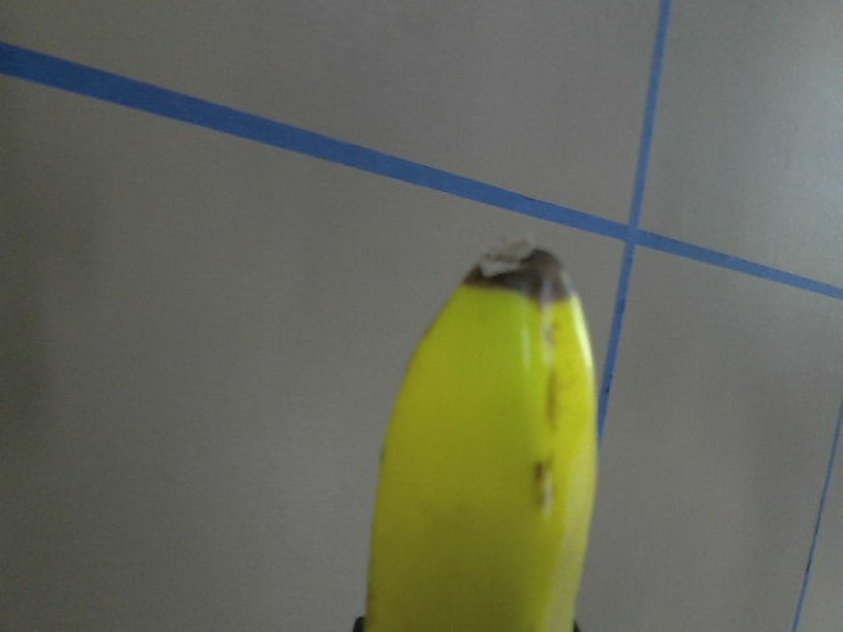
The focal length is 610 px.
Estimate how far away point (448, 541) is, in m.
0.095
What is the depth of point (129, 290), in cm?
23.1
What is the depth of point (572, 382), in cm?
9.7
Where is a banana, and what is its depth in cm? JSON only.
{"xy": [484, 503], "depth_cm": 9.3}
